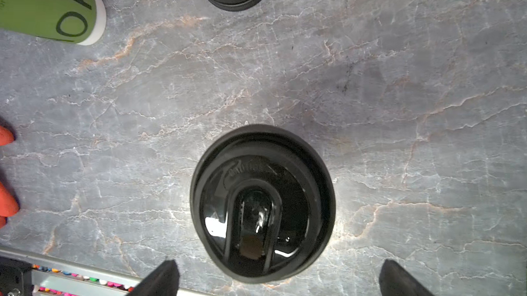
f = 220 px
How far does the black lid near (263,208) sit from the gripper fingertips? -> 29 millimeters
